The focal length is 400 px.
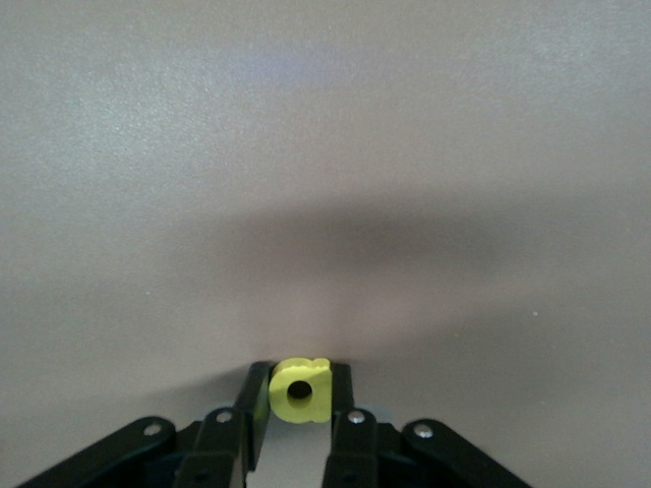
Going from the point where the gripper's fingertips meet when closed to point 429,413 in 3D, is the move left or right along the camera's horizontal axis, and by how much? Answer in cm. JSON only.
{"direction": "right", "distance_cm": 5.4}

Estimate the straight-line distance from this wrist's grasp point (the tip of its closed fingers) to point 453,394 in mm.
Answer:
64

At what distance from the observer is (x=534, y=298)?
0.16 metres

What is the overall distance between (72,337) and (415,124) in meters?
0.15

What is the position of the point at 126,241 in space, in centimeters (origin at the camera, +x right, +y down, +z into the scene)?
(-7.6, -0.2, 14.7)

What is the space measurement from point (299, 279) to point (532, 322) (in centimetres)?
9.9

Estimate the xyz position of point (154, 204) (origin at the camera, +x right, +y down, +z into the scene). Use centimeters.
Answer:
(-6.5, -1.5, 14.6)

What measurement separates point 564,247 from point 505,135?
0.171 feet

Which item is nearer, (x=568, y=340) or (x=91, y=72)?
(x=91, y=72)

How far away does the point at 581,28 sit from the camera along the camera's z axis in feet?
0.48

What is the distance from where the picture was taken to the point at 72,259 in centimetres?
14.7

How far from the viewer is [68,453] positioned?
15.8 cm

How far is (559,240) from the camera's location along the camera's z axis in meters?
0.16

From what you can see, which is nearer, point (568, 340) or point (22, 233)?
point (22, 233)

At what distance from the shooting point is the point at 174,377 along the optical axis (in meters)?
0.16

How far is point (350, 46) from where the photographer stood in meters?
0.14

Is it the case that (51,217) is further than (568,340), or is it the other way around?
(568,340)

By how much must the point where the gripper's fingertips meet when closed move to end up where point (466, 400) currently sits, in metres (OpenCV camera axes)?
(0.070, 0.006, 0.003)

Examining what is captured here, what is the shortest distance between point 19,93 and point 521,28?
7.15 inches

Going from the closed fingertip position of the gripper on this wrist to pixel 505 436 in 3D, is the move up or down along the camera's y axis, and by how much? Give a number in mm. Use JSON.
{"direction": "down", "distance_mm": 24}

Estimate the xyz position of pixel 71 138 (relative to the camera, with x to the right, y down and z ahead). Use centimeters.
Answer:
(-9.2, -3.8, 14.0)

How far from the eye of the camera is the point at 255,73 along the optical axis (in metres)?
0.14

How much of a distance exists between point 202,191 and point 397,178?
73 millimetres

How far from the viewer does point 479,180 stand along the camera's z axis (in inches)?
5.99

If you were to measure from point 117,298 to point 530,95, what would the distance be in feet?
0.58
